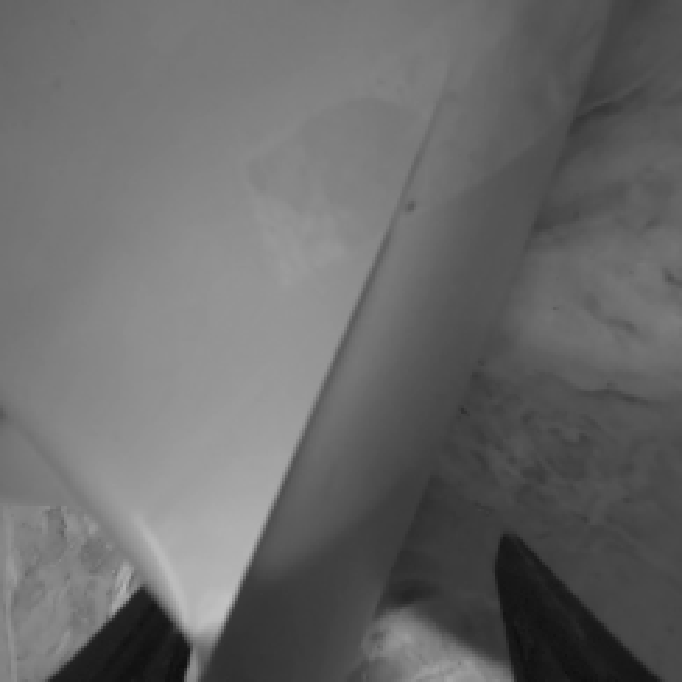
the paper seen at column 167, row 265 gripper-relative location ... left 3 cm / up 7 cm / forward 1 cm
